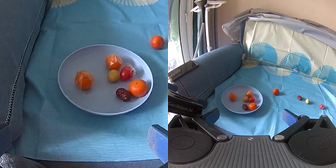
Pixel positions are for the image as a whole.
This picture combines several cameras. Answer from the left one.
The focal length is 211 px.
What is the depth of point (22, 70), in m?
0.445
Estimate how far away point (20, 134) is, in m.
0.363
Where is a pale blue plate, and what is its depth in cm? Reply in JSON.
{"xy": [87, 101], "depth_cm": 41.0}
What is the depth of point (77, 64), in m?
0.473
